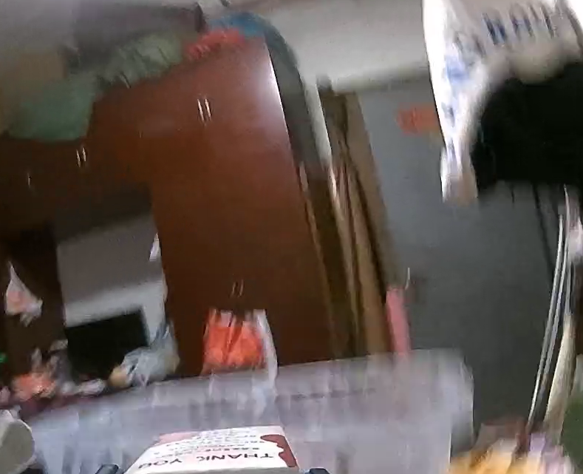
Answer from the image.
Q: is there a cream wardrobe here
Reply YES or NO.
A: NO
Q: From this vantage point, how far off is the brown wardrobe at x=222, y=209?
A: The camera is 2.70 m from the brown wardrobe at x=222, y=209.
